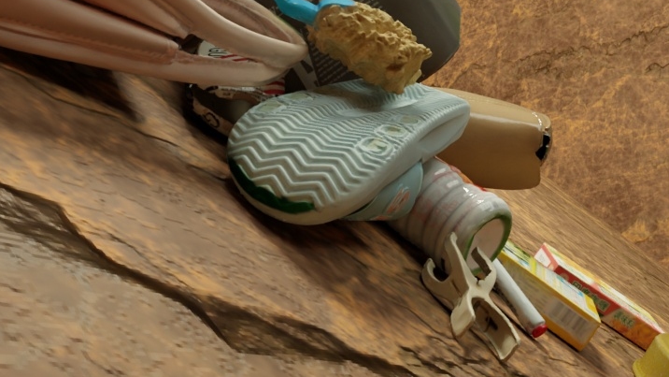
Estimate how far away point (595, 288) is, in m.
0.923
